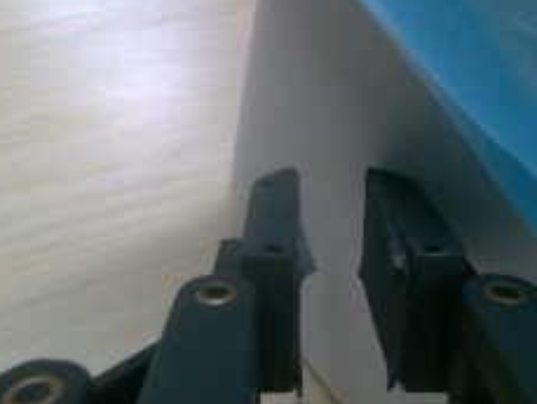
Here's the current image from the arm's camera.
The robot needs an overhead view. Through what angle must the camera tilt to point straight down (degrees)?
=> 44 deg.
